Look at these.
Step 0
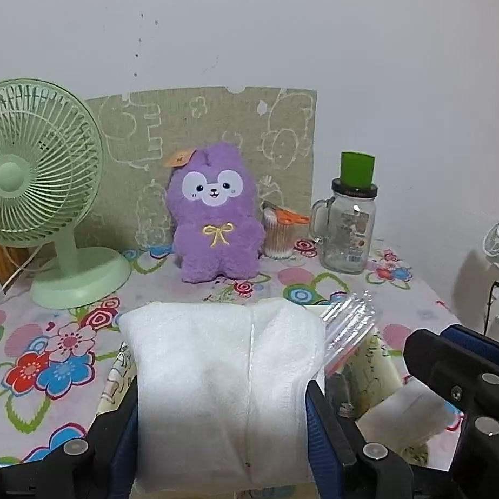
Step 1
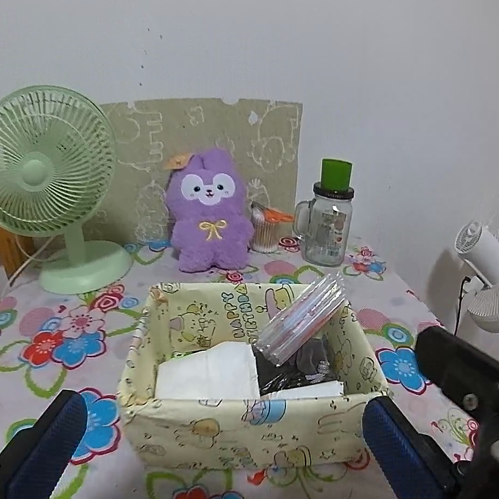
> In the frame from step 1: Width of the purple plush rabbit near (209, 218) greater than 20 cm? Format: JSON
{"value": false}
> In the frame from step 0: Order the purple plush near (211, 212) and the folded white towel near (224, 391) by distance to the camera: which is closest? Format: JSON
{"value": "folded white towel"}
